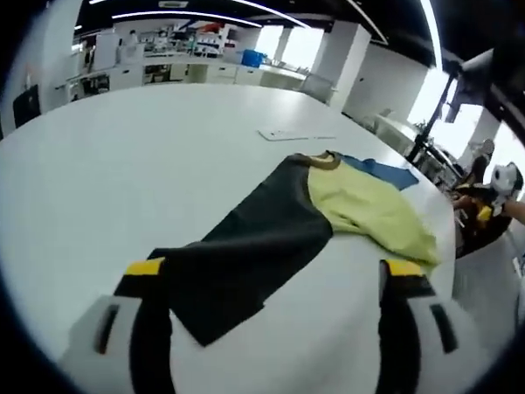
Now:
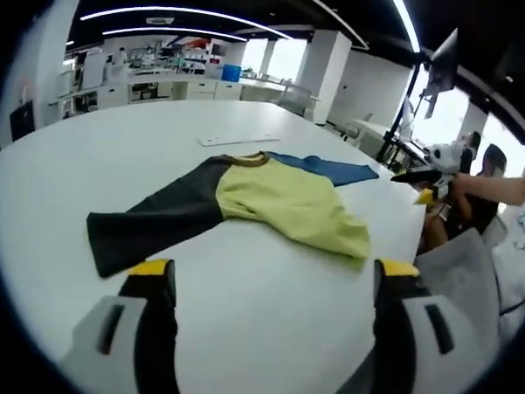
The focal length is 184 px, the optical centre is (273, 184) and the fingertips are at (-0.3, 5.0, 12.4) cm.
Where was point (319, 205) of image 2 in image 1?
[398, 215]
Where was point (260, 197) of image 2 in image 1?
[355, 208]
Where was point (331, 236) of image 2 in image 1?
[418, 245]
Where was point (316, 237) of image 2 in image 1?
[408, 247]
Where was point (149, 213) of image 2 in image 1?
[253, 239]
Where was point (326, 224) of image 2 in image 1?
[411, 234]
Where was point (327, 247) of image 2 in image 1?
[415, 256]
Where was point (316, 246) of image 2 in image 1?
[407, 256]
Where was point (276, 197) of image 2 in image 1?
[365, 206]
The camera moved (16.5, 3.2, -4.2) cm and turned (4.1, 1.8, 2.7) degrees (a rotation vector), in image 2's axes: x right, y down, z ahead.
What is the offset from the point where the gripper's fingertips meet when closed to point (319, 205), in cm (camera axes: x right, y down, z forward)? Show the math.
In image 1: (398, 215)
Lens distortion: too large to triangulate
Depth by eye ≈ 35.5 cm
Right of the camera ≈ 9.1 cm
Down from the camera ≈ 4.2 cm
From the fingertips = (right, down, depth) - fingertips = (9.1, 4.2, 35.5) - (-0.3, 5.0, 12.4) = (9.4, -0.8, 23.1) cm
Would closing now pinch that exact spot? no
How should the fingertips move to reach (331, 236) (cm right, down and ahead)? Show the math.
In image 1: (418, 245)
Lens distortion: too large to triangulate
Depth by eye ≈ 27.5 cm
Right of the camera ≈ 9.3 cm
Down from the camera ≈ 8.3 cm
From the fingertips = (right, down, depth) - fingertips = (9.3, 8.3, 27.5) - (-0.3, 5.0, 12.4) = (9.6, 3.3, 15.1) cm
Would closing now pinch that exact spot? no
